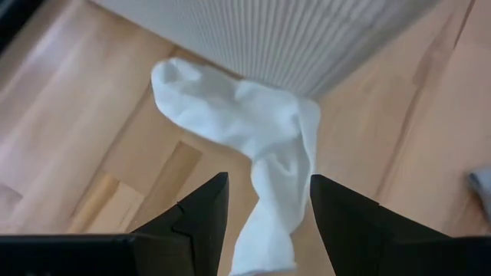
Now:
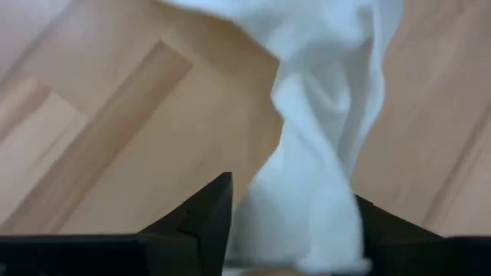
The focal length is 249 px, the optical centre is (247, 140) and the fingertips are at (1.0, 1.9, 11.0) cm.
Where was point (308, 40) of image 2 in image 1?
[266, 141]
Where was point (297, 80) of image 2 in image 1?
[261, 162]
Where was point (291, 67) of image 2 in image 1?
[258, 158]
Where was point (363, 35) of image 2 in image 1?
[297, 132]
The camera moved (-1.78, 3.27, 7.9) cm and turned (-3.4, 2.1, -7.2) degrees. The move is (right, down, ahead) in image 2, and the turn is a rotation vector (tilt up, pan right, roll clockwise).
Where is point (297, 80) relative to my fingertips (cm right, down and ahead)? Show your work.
Match in image 1: (261, 162)
Lens distortion: small
Without the rotation = (261, 162) rotated by (3.4, -2.1, 7.2) degrees = (250, 148)
Parallax in y = 148 - 80 = 68 px
Pixels from centre = 148 - 140 = 8 px
Depth = (focal length × move down - pixels from centre × move ahead) / parallax = (249 × 3.27 - 8 × 7.9) / 68 = (814.23 - 63.2) / 68 = 751.03 / 68 = 11.0 cm
Right of the camera = (x - centre x) × depth / focal length = (297 - 247) × 11.0 / 249 = 2.2 cm
Down from the camera = (y - centre y) × depth / focal length = (80 - 140) × 11.0 / 249 = -2.7 cm
Offset = (right, down, depth) - fingertips = (2.2, -2.7, 11.0) - (1.0, 1.9, 11.0) = (1.2, -4.6, 0.0) cm
Would closing now pinch that exact spot? no
